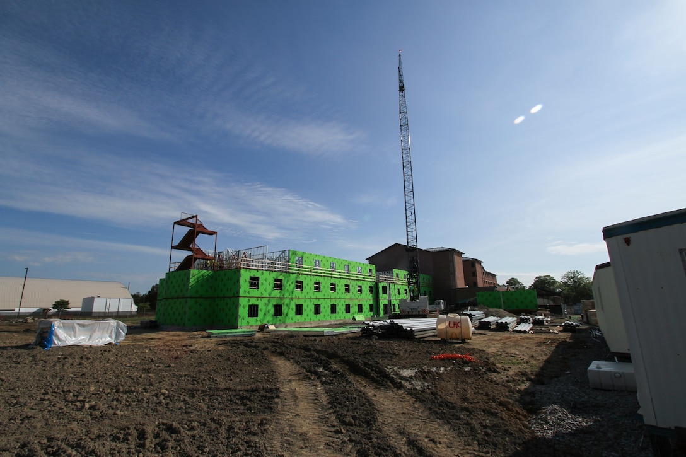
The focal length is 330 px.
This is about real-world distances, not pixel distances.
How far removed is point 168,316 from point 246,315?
8823 mm

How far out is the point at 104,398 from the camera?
8852 mm

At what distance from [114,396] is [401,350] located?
1200 cm

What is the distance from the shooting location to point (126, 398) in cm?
888

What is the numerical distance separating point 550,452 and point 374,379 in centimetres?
577

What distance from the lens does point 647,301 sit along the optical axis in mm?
5336

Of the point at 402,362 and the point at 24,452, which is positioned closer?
the point at 24,452

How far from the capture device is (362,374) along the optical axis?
1154cm

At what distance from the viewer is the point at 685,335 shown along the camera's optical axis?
499cm

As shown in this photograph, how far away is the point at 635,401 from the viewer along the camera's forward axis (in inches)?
303

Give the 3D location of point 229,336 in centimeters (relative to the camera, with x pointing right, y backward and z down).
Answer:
(-855, -2453, 815)

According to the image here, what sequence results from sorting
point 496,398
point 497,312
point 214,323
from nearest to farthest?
point 496,398 < point 214,323 < point 497,312

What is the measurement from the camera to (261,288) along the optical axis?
106ft

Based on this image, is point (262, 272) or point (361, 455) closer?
point (361, 455)

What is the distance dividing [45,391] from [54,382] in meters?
1.11

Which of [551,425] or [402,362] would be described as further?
[402,362]

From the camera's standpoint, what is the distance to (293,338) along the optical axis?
73.5 feet

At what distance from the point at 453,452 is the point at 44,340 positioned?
20.9 meters

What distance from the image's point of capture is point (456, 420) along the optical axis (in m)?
7.23

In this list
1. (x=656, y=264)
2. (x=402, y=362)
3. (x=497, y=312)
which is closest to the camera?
(x=656, y=264)

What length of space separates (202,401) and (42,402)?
4.05 meters

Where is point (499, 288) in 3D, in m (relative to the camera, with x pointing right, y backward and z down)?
(35.91, -75.12, 13.78)

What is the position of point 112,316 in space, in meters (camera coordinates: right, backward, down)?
(-48.26, -68.38, 18.49)
